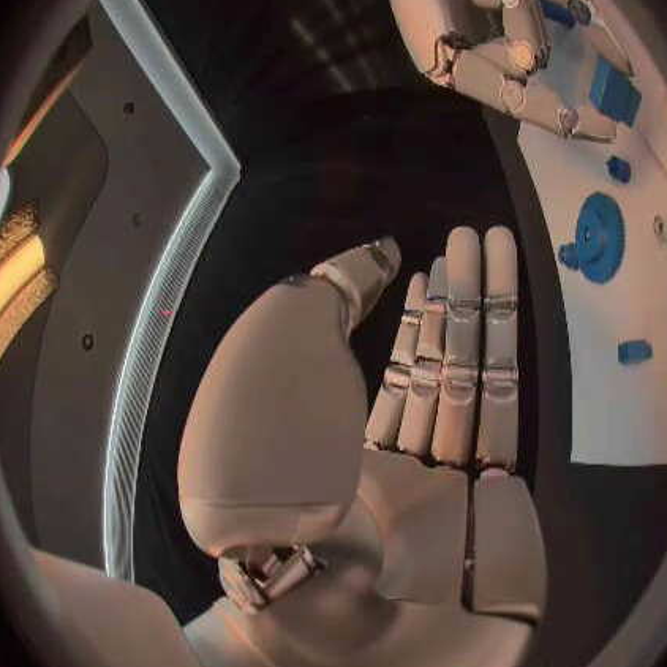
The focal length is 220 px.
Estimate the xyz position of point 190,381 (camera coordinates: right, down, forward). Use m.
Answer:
(-0.660, 0.179, 0.870)

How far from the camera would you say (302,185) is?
3.371ft

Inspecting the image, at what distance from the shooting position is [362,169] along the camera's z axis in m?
0.888

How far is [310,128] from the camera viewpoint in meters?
1.191

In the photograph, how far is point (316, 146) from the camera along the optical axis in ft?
3.643

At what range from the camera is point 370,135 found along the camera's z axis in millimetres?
958

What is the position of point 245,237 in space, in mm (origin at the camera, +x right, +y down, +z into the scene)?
(-469, -398, 1052)

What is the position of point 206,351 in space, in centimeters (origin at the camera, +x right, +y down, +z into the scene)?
(-57.7, 6.8, 88.8)

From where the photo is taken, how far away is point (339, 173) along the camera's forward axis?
0.947 m

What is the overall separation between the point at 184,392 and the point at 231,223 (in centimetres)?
80.4

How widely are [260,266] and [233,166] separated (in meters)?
0.966

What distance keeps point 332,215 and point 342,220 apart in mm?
59

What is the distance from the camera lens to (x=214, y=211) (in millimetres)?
1247

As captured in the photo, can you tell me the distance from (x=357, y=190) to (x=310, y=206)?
0.234 metres

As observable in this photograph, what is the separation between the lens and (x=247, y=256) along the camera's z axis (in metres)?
0.993

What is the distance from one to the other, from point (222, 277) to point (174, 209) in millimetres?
559

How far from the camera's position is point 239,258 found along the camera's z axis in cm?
101.1

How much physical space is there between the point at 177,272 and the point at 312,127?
111.4cm
